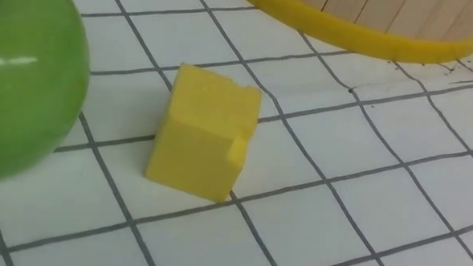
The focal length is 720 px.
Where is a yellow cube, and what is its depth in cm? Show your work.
Location: (209, 120)
Endpoints: (186, 191), (224, 77)
Span in the image = sqrt((224 - 186)**2 + (191 - 77)**2) = 120 px
Real span ~ 4.7 cm
Depth = focal length * real span / span in the image = 720 * 4.7 / 120 = 28.2 cm
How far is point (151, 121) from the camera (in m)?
0.307
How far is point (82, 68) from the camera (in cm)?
24.3
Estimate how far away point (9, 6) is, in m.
0.222
